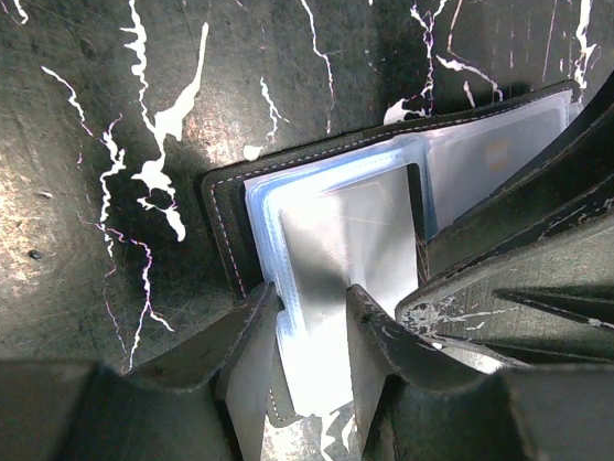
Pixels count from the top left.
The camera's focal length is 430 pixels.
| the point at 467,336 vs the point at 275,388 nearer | the point at 467,336 |
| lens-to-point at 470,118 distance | 16.6 cm |
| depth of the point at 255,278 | 14.8 cm |
